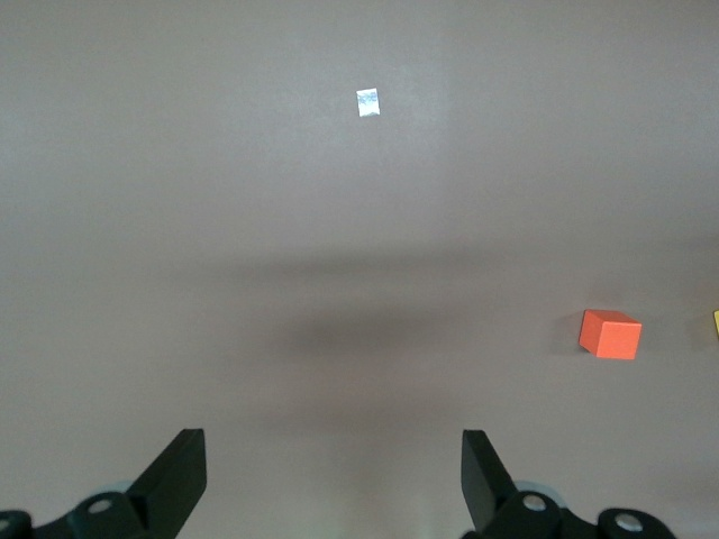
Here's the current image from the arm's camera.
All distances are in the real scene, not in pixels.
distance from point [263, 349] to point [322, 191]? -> Straight line: 22.7 cm.
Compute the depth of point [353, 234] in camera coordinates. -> 55.5 cm or so.
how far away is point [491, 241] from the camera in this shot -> Estimated at 55.9 cm.
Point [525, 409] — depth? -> The depth is 61.2 cm.
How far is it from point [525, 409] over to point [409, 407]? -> Roughly 16.4 cm.
